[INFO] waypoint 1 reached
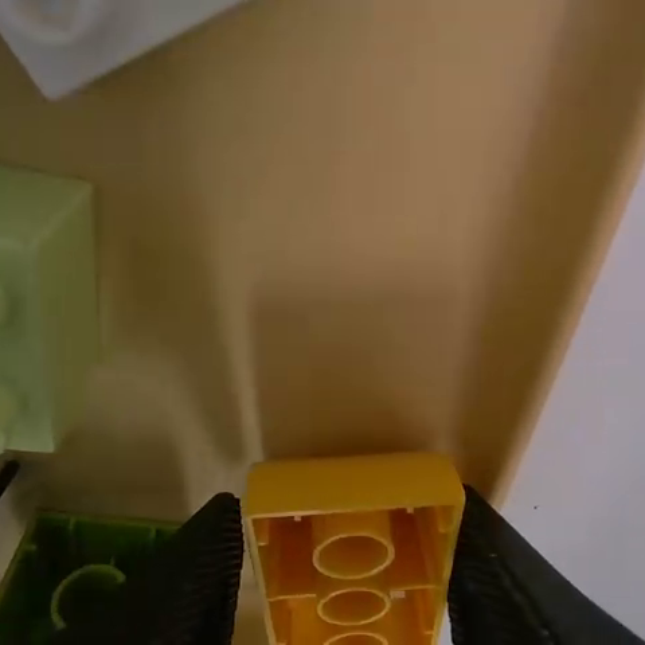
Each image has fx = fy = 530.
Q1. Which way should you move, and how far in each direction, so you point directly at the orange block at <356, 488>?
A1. 0.2 centimetres right / 1.9 centimetres up

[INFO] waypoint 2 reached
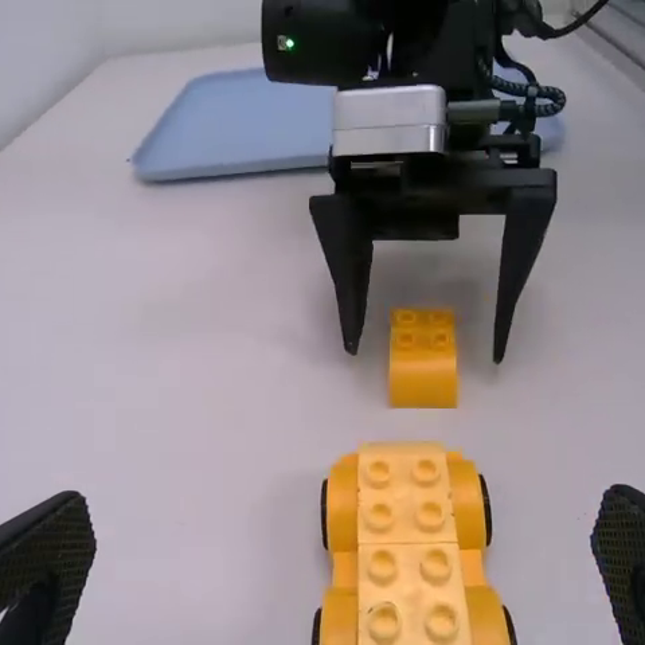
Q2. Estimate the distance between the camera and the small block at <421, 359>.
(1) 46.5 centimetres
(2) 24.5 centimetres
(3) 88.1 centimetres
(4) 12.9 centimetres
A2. (2)

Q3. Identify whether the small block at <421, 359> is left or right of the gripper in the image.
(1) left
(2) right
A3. (2)

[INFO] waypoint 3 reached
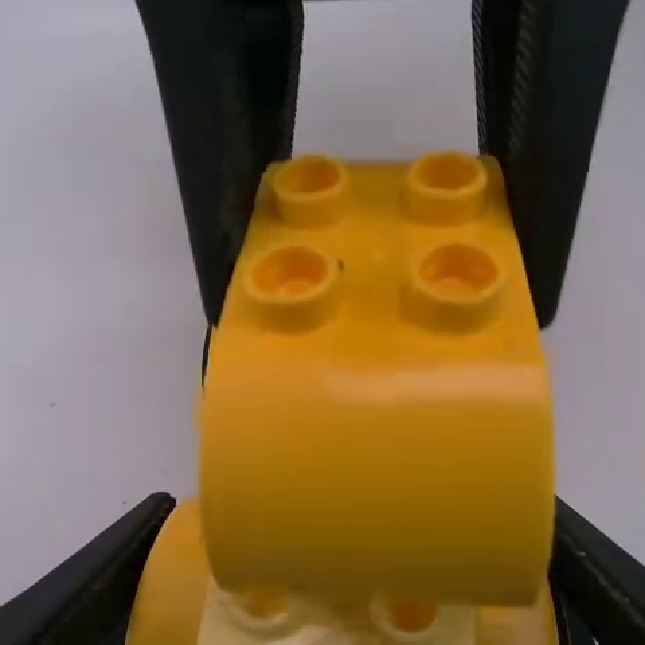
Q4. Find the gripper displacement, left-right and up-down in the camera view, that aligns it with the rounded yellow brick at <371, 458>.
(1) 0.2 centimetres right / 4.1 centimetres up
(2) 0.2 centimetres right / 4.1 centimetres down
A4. (1)

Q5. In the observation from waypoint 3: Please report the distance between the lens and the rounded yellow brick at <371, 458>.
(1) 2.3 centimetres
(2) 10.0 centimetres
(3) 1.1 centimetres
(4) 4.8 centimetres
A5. (4)

